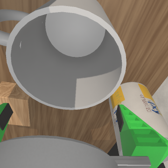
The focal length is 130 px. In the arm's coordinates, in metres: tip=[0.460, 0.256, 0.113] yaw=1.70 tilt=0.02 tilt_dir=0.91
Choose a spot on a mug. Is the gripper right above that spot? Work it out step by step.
Mug: at (61, 52)
Going straight down, the gripper lands at: (72, 59)
Offset right in the picture ≈ -0.015 m
Offset up in the picture ≈ 0.014 m
Picture right, in the arm's axes = (cos(yaw), sin(yaw)) = (cos(1.70), sin(1.70)) = (-0.129, 0.992)
Picture up, in the arm's axes = (-sin(yaw), cos(yaw)) = (-0.992, -0.129)
Move = offset right · picture right + offset up · picture up = -0.015 · (-0.129, 0.992) + 0.014 · (-0.992, -0.129) = (-0.012, -0.017) m
Goal = tip + move = (0.460, 0.256) + (-0.012, -0.017) = (0.448, 0.239) m
Distance to move = √((-0.012)² + (-0.017)²) = 0.021 m
Lined up (within 0.02 m)? 0.021 ≥ 0.02, so no
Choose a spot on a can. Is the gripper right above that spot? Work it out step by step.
Can: at (143, 109)
Going straight down, the gripper lands at: (72, 59)
Offset right in the picture ≈ 0.099 m
Offset up in the picture ≈ -0.040 m
Picture right, in the arm's axes = (cos(yaw), sin(yaw)) = (cos(1.70), sin(1.70)) = (-0.129, 0.992)
Picture up, in the arm's axes = (-sin(yaw), cos(yaw)) = (-0.992, -0.129)
Move = offset right · picture right + offset up · picture up = 0.099 · (-0.129, 0.992) + (-0.040) · (-0.992, -0.129) = (0.027, 0.103) m
Goal = tip + move = (0.460, 0.256) + (0.027, 0.103) = (0.487, 0.359) m
Distance to move = √(0.027² + 0.103²) = 0.106 m
Lined up (within 0.02 m)? 0.106 ≥ 0.02, so no
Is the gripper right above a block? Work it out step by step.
Block: at (16, 102)
Going straight down, the gripper lands at: (72, 59)
Offset right in the picture ≈ -0.089 m
Offset up in the picture ≈ -0.057 m
Picture right, in the arm's axes = (cos(yaw), sin(yaw)) = (cos(1.70), sin(1.70)) = (-0.129, 0.992)
Picture up, in the arm's axes = (-sin(yaw), cos(yaw)) = (-0.992, -0.129)
Move = offset right · picture right + offset up · picture up = -0.089 · (-0.129, 0.992) + (-0.057) · (-0.992, -0.129) = (0.068, -0.081) m
Goal = tip + move = (0.460, 0.256) + (0.068, -0.081) = (0.528, 0.175) m
Distance to move = √(0.068² + (-0.081)²) = 0.106 m
Lined up (within 0.02 m)? 0.106 ≥ 0.02, so no
